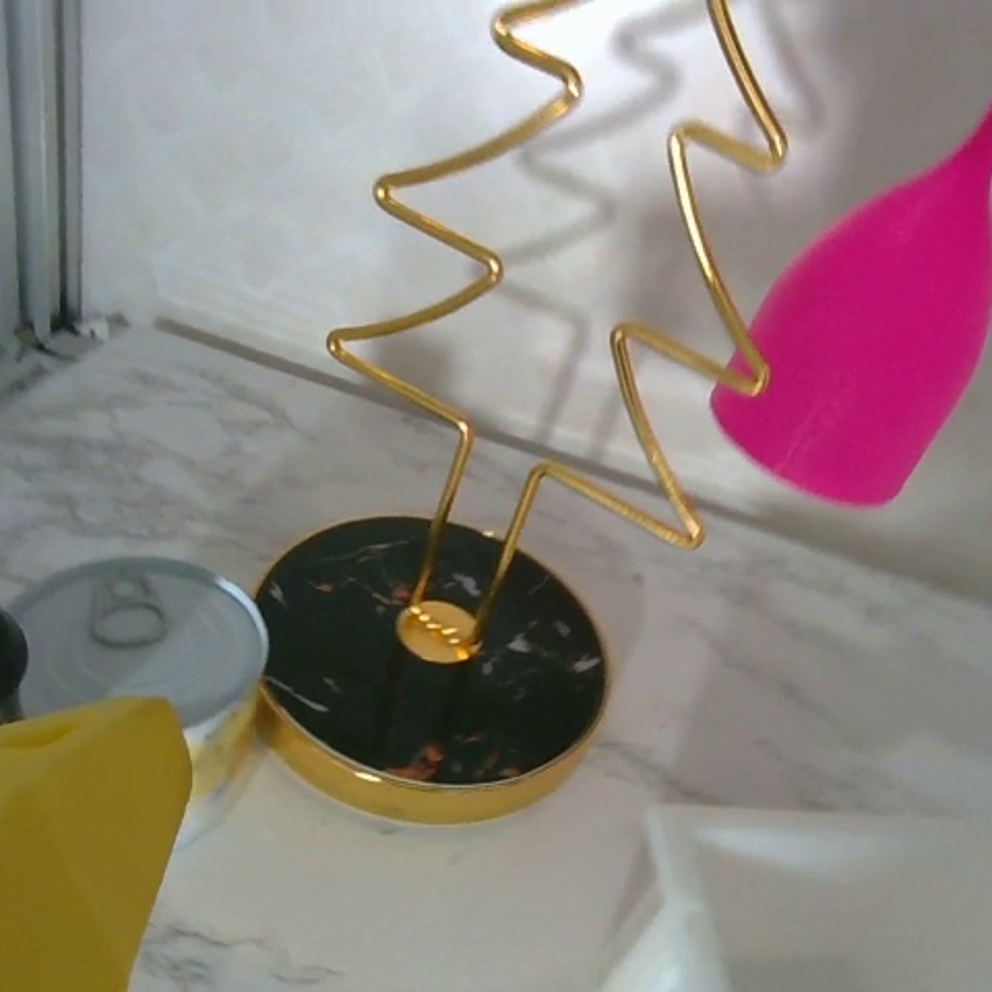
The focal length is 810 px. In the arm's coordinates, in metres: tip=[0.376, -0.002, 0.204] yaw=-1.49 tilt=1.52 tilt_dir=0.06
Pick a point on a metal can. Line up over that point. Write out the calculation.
Metal can: pixel (133, 631)
Where the gripper would land: below the image
Error right in the image ~ -0.104 m
Error up in the image ~ 0.118 m
Image right, in the arm's axes = (cos(yaw), sin(yaw)) = (cos(-1.49), sin(-1.49)) = (0.081, -0.997)
Image up, in the arm's axes = (-sin(yaw), cos(yaw)) = (0.997, 0.081)
Move = error right * image right + error up * image up = -0.104 * (0.081, -0.997) + 0.118 * (0.997, 0.081) = (0.109, 0.113) m
New position = tip + move = (0.376, -0.002) + (0.109, 0.113) = (0.485, 0.111) m
Length of the move = sqrt(0.109**2 + 0.113**2) = 0.157 m
Lined up before moving (within 0.02 m)? 0.157 >= 0.02, so no
